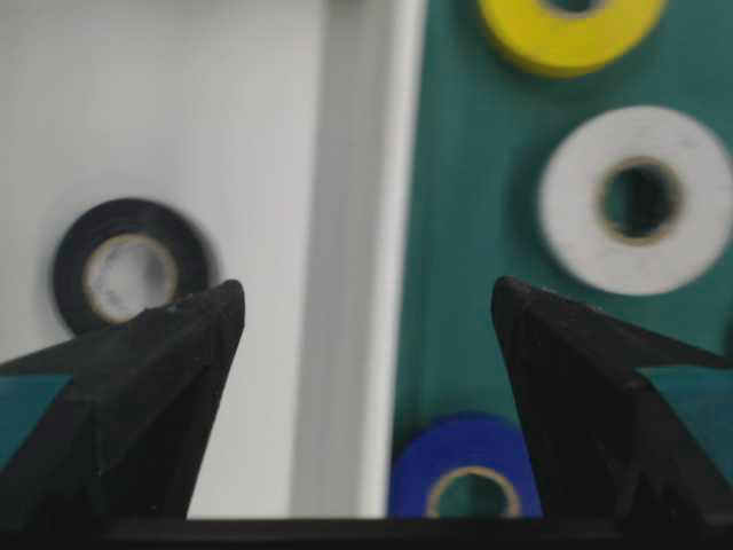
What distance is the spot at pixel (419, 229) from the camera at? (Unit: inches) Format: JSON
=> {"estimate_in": 12.5}
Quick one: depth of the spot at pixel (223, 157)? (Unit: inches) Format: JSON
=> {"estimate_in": 12.7}
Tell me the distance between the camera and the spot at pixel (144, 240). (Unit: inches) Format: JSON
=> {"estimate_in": 11.8}
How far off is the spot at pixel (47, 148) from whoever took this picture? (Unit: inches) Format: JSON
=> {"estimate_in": 12.9}
